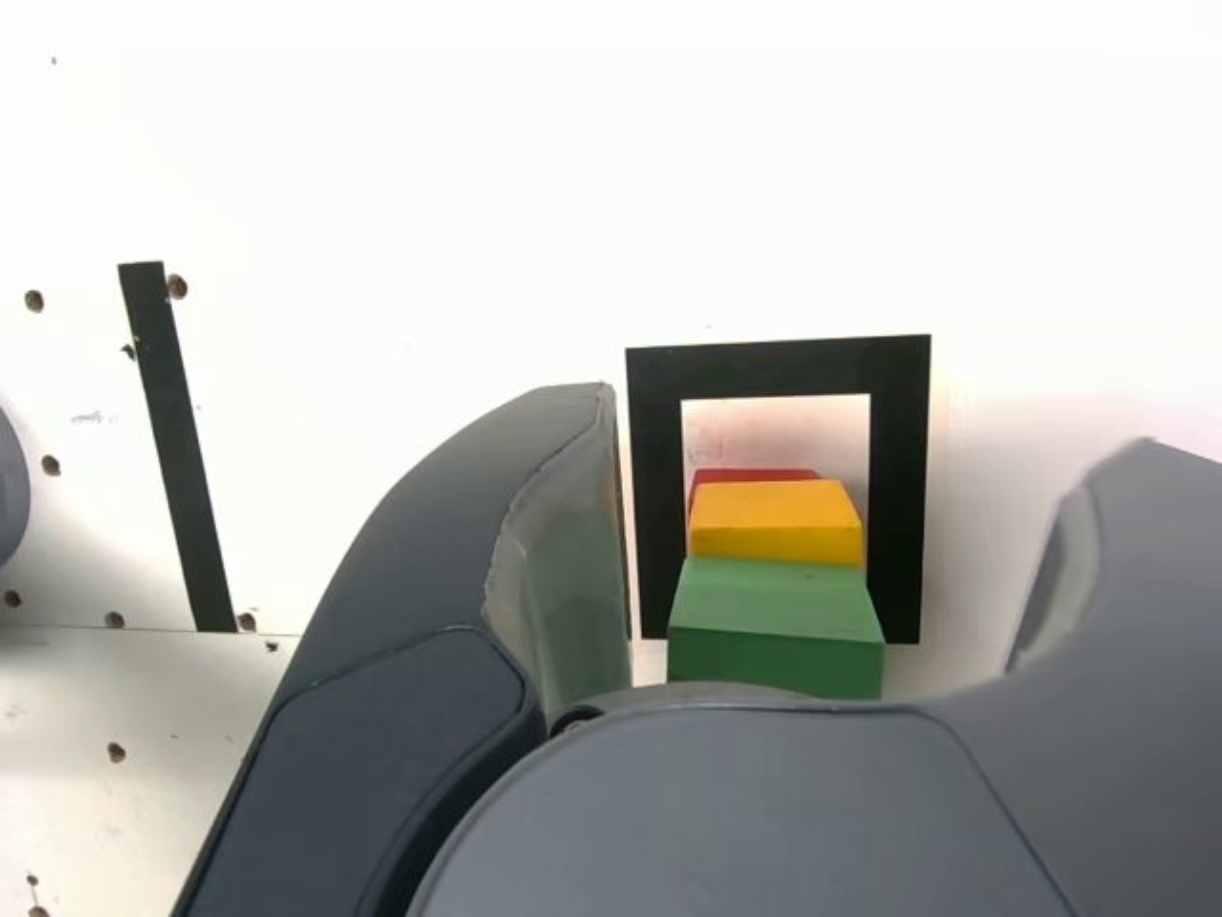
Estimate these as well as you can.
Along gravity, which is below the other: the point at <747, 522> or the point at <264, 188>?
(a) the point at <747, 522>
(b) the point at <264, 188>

b

